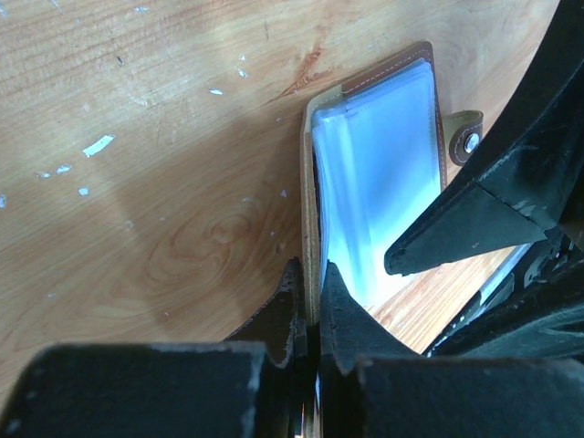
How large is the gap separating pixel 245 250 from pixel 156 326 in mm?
40

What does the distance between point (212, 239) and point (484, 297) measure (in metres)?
0.250

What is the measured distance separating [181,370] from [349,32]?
147mm

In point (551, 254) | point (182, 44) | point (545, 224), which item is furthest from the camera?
point (551, 254)

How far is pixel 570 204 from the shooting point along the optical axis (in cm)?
14.9

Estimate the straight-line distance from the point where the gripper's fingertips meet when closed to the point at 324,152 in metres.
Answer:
0.045

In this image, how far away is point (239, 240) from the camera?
147 millimetres

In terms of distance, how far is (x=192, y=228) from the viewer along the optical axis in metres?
0.135

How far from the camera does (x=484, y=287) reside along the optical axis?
11.72 inches

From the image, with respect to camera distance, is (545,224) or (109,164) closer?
(109,164)

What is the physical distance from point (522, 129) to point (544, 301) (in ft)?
0.188

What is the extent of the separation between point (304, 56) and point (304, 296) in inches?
3.40

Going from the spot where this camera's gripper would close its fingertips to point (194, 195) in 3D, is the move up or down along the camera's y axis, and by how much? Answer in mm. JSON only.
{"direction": "up", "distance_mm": 26}

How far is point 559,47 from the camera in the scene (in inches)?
4.64

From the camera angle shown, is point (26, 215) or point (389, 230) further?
point (389, 230)

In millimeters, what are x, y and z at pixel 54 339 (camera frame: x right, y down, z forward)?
(-69, 35, 119)

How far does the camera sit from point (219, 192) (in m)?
0.137

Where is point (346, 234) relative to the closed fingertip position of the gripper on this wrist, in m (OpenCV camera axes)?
(0.014, -0.013, 0.016)

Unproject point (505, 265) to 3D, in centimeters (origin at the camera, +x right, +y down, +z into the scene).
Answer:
(17.6, 3.9, 31.1)

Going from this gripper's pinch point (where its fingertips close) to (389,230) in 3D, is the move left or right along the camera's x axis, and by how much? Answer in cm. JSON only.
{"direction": "right", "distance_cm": 3.7}

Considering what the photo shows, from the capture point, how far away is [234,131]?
13.4 cm

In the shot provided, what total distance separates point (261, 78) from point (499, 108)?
0.171 m

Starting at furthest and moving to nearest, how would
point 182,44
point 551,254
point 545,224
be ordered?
point 551,254, point 545,224, point 182,44

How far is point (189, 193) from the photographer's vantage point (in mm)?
130

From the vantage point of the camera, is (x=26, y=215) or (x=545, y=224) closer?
(x=26, y=215)

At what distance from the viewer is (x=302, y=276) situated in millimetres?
125

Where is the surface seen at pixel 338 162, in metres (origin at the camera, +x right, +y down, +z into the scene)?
(0.019, -0.022, 0.155)
